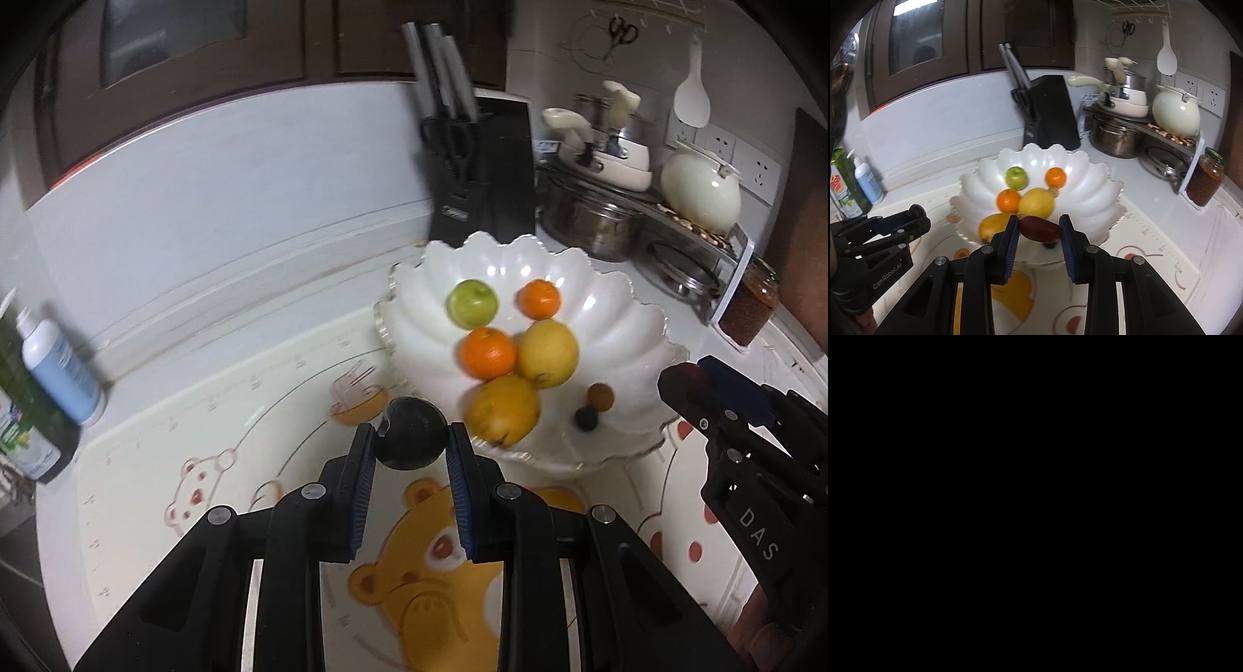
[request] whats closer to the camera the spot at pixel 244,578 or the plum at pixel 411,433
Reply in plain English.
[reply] The spot at pixel 244,578 is nearer.
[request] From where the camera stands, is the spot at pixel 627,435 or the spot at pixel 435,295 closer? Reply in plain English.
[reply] The nearer one is the spot at pixel 627,435.
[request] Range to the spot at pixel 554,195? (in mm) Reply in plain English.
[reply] Looks like 470 mm.
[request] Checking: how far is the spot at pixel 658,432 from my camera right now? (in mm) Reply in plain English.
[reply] It's 166 mm away.
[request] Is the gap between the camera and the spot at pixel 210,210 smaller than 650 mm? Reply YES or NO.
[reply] YES.
